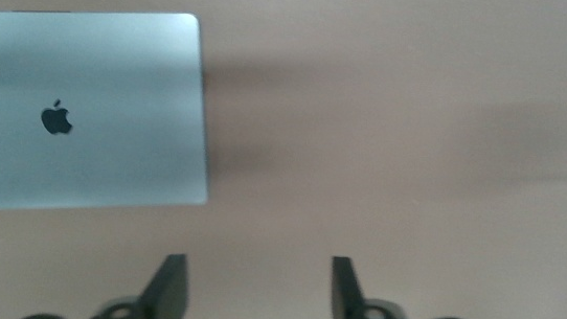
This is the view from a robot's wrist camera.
[request] How much left-right adjustment before the fingers are lined up with the laptop at pixel (x=76, y=112), in inches? Format: JSON Count right as positive.
[reply] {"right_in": -8.2}
[request] With 20 in more along my pointing direction, would I still be short of the laptop at pixel (x=76, y=112)? Format: JSON
[reply] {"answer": false}
